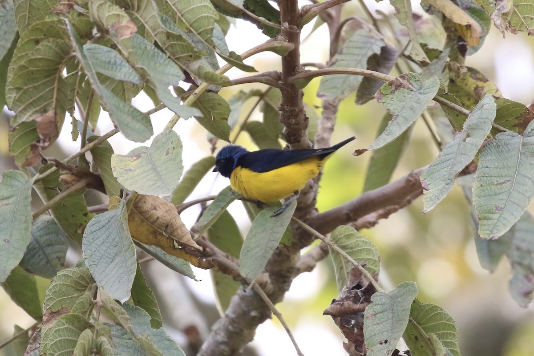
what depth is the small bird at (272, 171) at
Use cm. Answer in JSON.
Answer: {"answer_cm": 73.2}
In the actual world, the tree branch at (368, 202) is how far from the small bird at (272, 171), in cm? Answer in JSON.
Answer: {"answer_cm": 12.1}
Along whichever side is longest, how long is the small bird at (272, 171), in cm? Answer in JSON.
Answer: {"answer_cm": 12.0}
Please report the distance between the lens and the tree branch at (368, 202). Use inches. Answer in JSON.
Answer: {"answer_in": 25.1}
